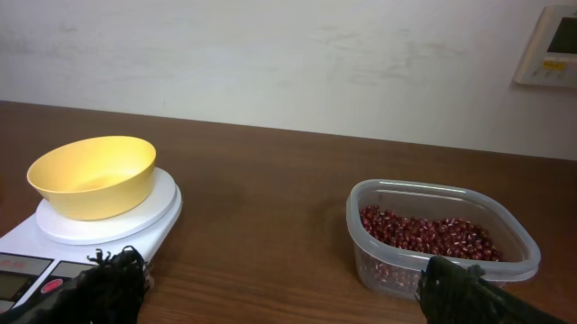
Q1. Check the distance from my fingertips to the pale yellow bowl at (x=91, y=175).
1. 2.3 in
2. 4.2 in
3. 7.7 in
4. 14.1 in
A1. 4

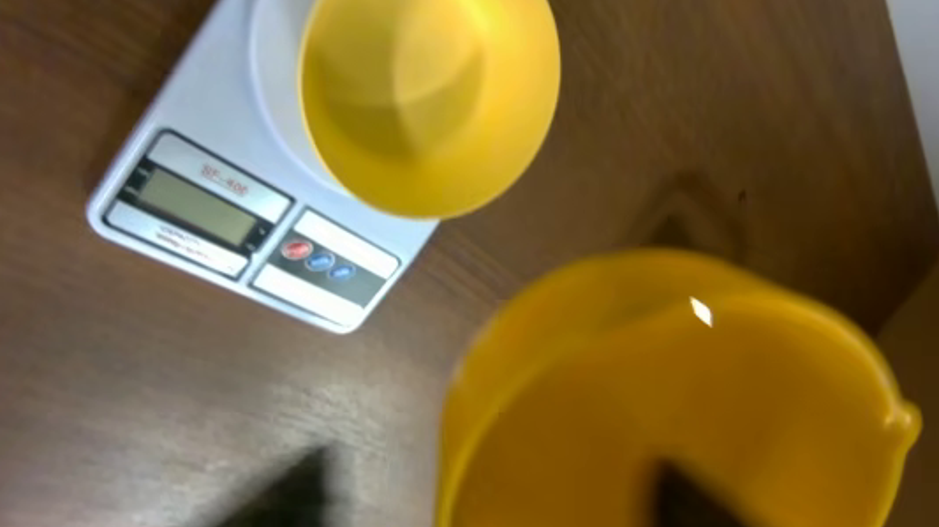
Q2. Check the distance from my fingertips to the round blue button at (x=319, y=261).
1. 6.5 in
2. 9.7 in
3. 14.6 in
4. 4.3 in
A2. 2

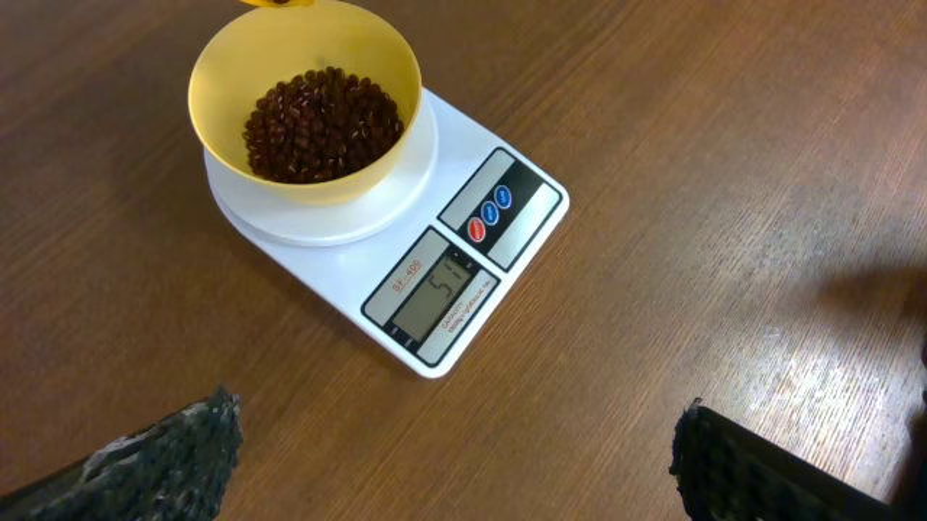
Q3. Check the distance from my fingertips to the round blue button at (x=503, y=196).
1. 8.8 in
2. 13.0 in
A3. 1

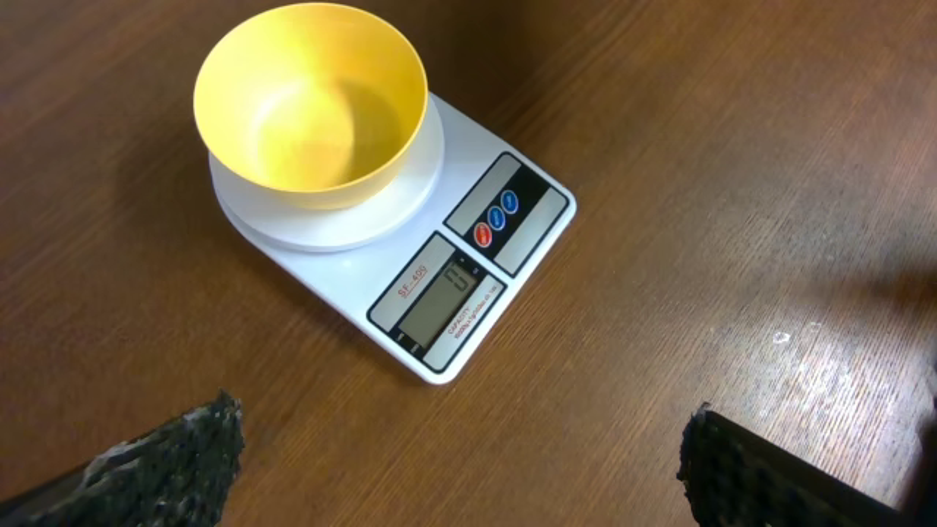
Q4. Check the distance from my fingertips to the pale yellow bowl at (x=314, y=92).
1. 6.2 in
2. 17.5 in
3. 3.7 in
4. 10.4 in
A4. 4

